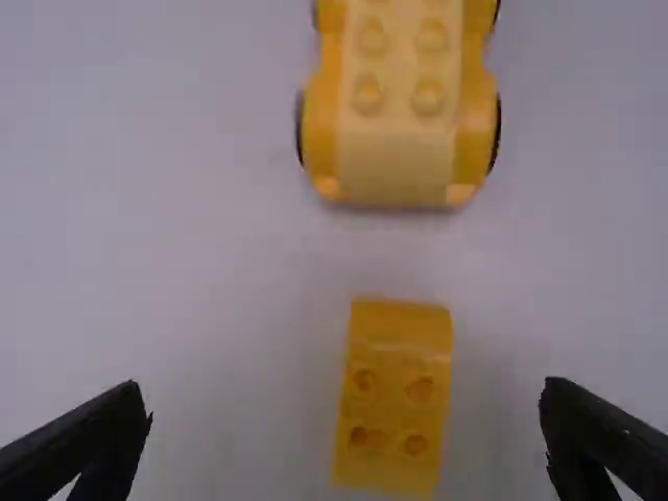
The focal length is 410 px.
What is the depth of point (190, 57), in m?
0.162
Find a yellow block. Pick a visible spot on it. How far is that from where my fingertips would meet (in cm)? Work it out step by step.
Where the fingertips would meet: at (345, 402), depth ≈ 9.5 cm
Yellow block: at (394, 401), depth ≈ 11.8 cm
Forward = object depth - fingertip depth = 11.8 - 9.5 = 2.3 cm
Right of the fingertips ≈ 1.4 cm
Down from the fingertips ≈ 0.8 cm
Straight-line distance = sqrt(forward^2 + right^2 + down^2) = sqrt(2.3^2 + 1.4^2 + 0.8^2) = 2.8 cm
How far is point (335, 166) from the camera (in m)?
0.123
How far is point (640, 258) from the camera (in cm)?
13.8
